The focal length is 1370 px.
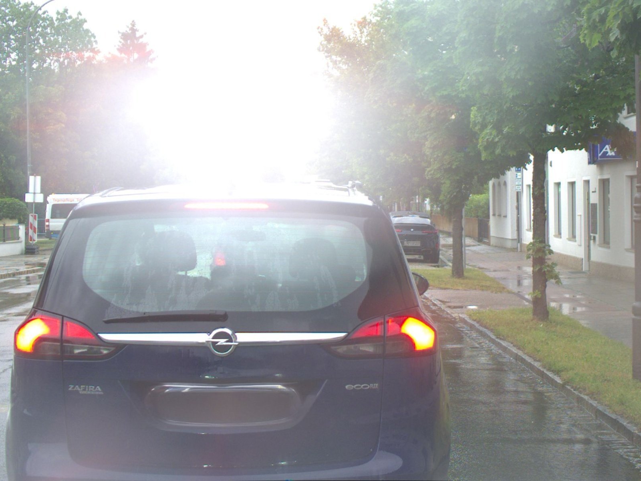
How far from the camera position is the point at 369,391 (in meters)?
5.04

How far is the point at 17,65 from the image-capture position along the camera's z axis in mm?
57161

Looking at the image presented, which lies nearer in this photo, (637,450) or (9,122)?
(637,450)

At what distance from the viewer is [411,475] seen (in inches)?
199

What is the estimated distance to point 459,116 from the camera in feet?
108

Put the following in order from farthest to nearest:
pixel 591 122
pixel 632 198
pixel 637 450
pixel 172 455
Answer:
pixel 632 198
pixel 591 122
pixel 637 450
pixel 172 455

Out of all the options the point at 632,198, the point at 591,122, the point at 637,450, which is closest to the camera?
the point at 637,450

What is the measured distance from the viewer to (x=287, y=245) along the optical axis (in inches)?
198

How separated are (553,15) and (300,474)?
13.1 metres

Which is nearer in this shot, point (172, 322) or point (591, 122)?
point (172, 322)

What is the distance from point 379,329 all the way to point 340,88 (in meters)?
52.1

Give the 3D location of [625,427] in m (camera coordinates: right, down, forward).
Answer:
(2.15, 1.31, 9.64)

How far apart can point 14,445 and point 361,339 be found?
52.8 inches

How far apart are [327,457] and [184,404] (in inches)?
22.3

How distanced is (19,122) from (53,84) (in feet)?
19.4

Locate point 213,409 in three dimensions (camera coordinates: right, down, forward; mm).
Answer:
(-389, 613, 5015)

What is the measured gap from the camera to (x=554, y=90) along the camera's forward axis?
54.2 ft

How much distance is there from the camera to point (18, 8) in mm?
58459

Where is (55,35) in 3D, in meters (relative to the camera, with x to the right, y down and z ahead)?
(-11.28, -8.64, 58.58)

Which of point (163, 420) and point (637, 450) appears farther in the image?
point (637, 450)

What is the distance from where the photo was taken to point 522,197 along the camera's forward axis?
181 ft

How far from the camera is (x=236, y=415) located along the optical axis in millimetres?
5058

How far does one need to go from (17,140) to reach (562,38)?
44.5m
